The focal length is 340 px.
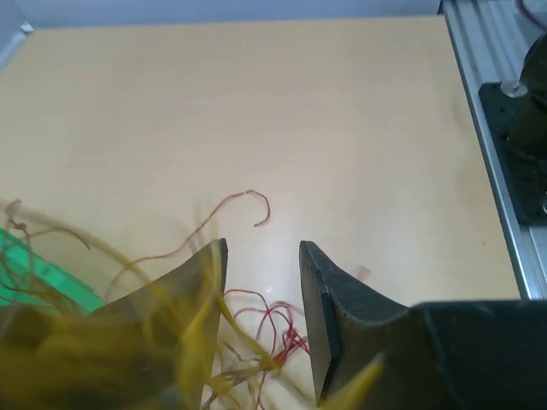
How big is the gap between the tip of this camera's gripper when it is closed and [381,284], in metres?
0.19

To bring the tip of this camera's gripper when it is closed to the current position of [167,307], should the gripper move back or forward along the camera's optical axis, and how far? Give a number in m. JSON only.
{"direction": "back", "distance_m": 0.073}

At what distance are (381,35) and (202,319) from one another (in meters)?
0.53

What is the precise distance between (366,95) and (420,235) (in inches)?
8.13

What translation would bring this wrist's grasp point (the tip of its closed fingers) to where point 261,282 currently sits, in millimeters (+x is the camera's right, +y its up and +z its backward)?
(-8, -52, -167)

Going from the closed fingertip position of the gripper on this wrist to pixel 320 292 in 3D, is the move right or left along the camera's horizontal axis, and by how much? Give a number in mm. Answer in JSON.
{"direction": "right", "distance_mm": 18}

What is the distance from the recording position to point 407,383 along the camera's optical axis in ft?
0.13

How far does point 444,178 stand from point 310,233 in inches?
6.27

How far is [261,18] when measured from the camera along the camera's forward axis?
575 mm

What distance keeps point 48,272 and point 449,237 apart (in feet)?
1.16

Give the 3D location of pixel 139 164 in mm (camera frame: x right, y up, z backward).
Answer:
(-167, 56, -408)

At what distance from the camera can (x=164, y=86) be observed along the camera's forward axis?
1.581ft

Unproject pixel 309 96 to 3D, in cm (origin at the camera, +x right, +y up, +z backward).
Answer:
(4.5, 15.0, -44.2)

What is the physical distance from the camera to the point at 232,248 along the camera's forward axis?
337 millimetres

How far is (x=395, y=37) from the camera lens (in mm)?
494

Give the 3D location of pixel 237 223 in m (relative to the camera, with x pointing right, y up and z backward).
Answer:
(-0.041, -0.014, -0.352)

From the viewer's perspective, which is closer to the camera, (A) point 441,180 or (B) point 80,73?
(A) point 441,180

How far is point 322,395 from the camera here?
0.09m

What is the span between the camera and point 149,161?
40.9 cm

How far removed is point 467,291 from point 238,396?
0.711 feet

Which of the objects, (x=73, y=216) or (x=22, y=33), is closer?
(x=73, y=216)

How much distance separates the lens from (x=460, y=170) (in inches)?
14.20

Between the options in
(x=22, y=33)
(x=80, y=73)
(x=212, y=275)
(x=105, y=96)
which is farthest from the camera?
(x=22, y=33)

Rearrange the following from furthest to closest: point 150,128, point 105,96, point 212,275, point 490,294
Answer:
point 105,96
point 150,128
point 490,294
point 212,275

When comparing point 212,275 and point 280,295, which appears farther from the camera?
point 280,295

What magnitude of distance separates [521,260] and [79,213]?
0.46 metres

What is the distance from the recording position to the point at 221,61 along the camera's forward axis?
19.73 inches
